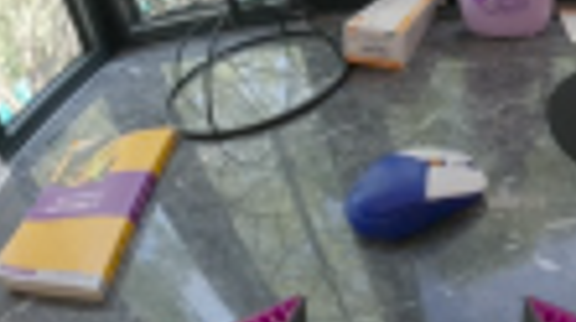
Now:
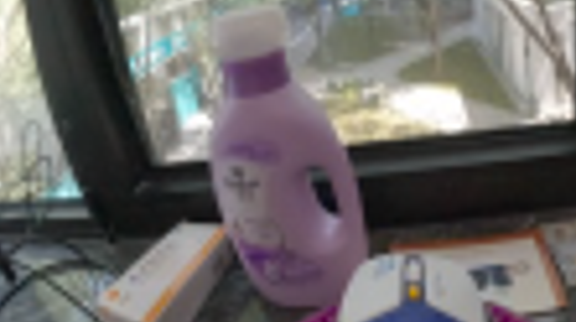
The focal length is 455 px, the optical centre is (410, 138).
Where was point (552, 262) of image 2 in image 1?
out of view
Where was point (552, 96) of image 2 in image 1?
out of view
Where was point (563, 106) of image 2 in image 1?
out of view
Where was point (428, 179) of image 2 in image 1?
out of view
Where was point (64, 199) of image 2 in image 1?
out of view
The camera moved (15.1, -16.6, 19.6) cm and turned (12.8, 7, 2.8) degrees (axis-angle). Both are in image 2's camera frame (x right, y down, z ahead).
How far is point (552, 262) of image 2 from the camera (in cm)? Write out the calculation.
Same point in image 1: out of view, so can't triangulate
Depth ~ 42.6 cm
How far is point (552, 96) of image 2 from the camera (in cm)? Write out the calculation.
Same point in image 1: out of view, so can't triangulate
Depth ~ 51.0 cm
